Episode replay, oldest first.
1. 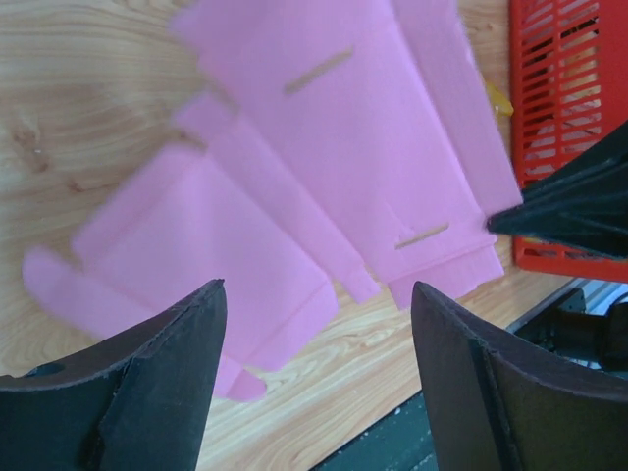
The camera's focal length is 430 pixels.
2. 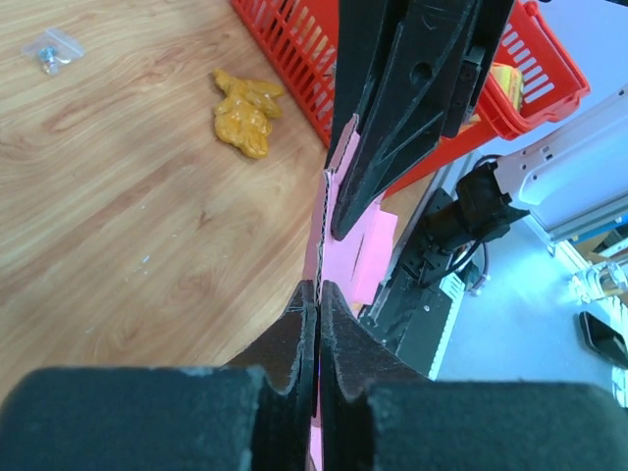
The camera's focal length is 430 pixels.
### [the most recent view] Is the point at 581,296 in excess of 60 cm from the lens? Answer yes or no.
yes

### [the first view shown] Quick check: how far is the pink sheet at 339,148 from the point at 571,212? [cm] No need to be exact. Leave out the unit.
13

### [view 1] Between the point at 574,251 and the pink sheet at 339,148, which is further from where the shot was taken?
point at 574,251

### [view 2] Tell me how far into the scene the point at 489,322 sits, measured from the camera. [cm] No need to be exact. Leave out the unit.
64

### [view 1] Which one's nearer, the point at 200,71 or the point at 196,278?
point at 196,278

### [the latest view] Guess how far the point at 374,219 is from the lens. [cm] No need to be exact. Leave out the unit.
30

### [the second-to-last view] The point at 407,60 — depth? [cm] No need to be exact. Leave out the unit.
18

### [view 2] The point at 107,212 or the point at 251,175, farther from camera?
point at 251,175

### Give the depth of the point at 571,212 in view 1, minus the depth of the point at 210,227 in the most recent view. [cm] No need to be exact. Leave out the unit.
-22

